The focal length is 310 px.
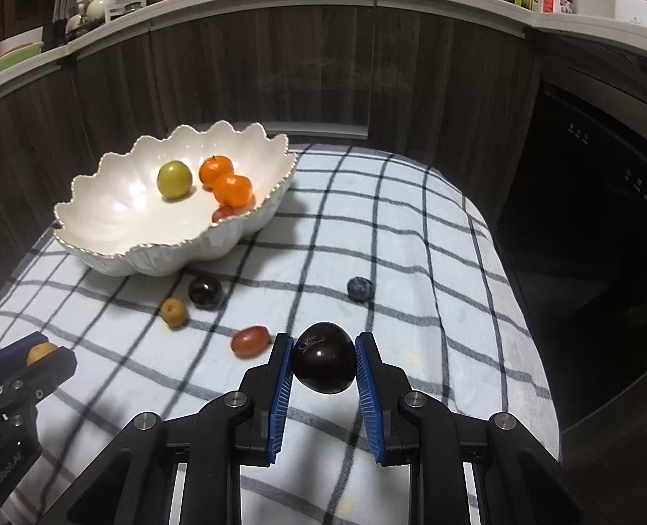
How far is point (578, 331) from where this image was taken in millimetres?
530

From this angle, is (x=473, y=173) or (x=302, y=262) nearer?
(x=302, y=262)

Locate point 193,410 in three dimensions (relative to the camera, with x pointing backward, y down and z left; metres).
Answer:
(-0.173, 0.099, 0.087)

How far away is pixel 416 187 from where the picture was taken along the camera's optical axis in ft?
1.207

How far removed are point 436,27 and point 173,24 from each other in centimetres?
64.8

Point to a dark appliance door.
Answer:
(617, 265)

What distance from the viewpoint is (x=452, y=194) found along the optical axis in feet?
1.194

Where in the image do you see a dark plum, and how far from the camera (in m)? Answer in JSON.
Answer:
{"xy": [323, 356], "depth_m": 0.105}

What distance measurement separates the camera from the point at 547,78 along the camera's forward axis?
0.444 metres

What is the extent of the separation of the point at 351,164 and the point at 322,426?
1.145ft

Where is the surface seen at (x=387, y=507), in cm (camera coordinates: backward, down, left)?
(-12.7, 13.7, -3.6)

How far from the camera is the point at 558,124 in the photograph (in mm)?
438

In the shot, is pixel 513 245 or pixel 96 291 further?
pixel 513 245

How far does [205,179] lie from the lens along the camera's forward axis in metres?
0.354

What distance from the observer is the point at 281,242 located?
0.988 ft

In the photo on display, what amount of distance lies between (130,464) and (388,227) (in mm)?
302

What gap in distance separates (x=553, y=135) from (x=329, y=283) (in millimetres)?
588

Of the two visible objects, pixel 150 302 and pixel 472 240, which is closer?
pixel 150 302

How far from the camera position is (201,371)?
196 millimetres
